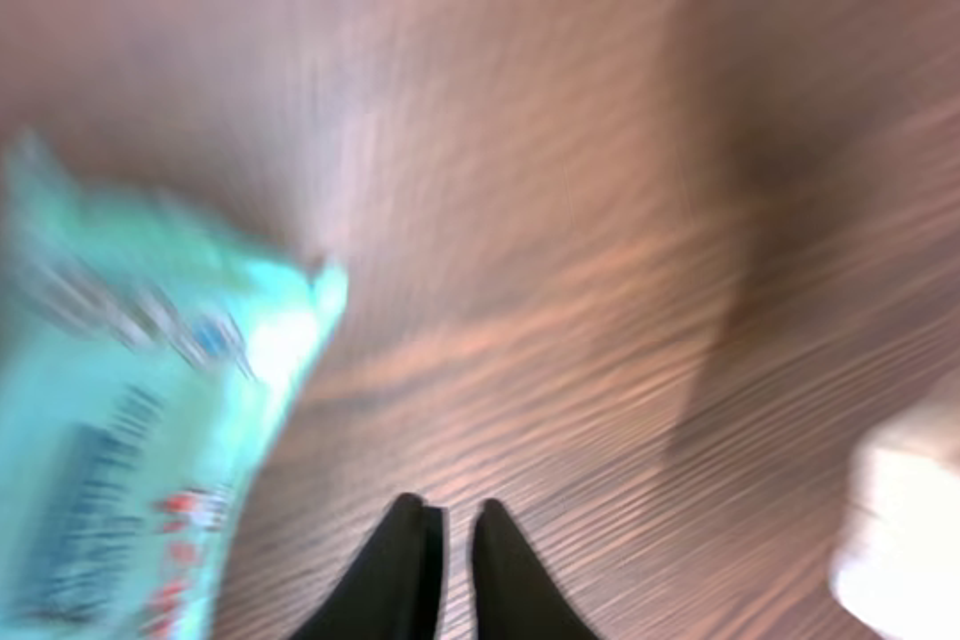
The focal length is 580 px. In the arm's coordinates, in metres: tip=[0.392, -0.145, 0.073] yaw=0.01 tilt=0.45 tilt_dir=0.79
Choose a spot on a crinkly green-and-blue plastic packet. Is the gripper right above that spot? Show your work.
Crinkly green-and-blue plastic packet: pixel (157, 326)
Spot straight below the gripper: (357, 395)
Offset right in the image ≈ -0.050 m
Offset up in the image ≈ 0.025 m
Image right, in the arm's axes = (cos(yaw), sin(yaw)) = (cos(0.01), sin(0.01)) = (1.000, 0.010)
Image up, in the arm's axes = (-sin(yaw), cos(yaw)) = (-0.010, 1.000)
Move = offset right × image right + offset up × image up = -0.050 × (1.000, 0.010) + 0.025 × (-0.010, 1.000) = (-0.050, 0.025) m
Goal = tip + move = (0.392, -0.145) + (-0.050, 0.025) = (0.342, -0.120) m
Length of the move = √((-0.050)² + 0.025²) = 0.056 m
Lined up (within 0.02 m)? 0.056 ≥ 0.02, so no
